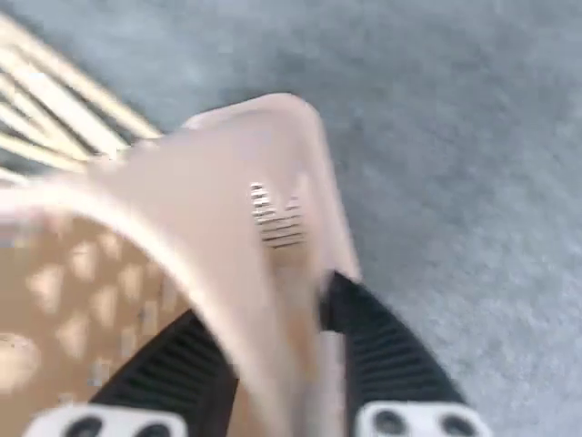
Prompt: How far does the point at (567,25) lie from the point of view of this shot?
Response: Around 0.197 meters.

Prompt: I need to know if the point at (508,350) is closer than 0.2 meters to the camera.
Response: Nope.

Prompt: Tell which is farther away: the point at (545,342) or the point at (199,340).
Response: The point at (545,342).

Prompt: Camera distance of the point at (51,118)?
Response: Around 0.185 meters.

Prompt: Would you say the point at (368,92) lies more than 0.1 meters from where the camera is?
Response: Yep.

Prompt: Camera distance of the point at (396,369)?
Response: Around 0.091 meters.

